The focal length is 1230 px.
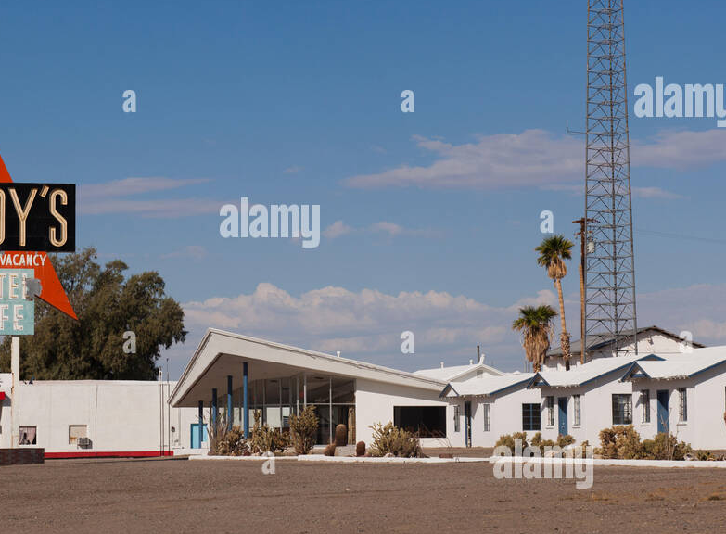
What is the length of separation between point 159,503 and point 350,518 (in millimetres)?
5433

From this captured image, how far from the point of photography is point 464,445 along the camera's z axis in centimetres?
5951

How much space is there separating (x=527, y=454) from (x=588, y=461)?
9.28 metres

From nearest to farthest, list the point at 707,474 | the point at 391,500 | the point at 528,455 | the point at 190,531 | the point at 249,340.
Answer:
the point at 190,531 → the point at 391,500 → the point at 707,474 → the point at 528,455 → the point at 249,340

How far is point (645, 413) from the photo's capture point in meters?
47.0

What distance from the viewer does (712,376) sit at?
42963mm

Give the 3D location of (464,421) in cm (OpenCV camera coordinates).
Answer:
(492, 748, 6018)

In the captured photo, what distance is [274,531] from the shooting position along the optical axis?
16.8m

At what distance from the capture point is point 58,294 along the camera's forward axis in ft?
165

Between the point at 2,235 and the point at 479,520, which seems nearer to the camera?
the point at 479,520

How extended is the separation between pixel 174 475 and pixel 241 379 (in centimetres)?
2899

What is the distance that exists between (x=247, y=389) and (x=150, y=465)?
11.8 meters

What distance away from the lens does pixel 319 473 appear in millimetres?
32854

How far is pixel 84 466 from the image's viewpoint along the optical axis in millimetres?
43470

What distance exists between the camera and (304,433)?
48188 mm

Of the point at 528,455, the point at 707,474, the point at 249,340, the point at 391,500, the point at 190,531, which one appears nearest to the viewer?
the point at 190,531

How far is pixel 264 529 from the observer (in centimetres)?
1709

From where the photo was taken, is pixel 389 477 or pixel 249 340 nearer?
pixel 389 477

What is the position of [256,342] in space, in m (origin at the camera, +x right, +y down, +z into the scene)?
(-4.55, 3.23, 52.31)

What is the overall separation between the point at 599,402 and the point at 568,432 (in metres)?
2.96

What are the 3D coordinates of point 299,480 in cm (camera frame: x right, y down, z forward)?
(-153, 509, 2928)

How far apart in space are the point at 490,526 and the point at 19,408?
49.4 metres

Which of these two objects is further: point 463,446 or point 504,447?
point 463,446
